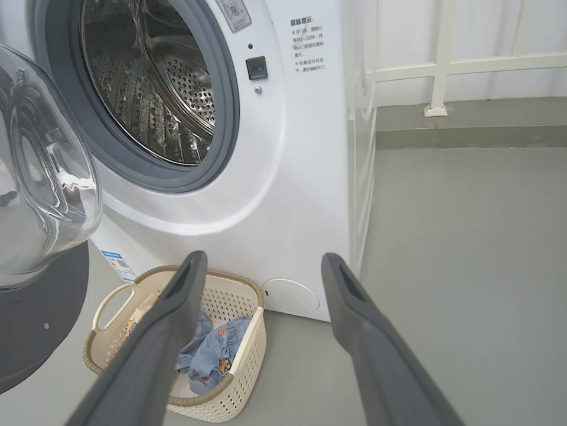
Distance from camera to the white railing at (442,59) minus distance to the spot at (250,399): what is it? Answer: 44.3cm
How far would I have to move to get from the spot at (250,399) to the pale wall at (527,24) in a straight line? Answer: 116.8cm
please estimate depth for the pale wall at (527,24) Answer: 84.5cm
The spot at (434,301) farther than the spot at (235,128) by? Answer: 20.4cm
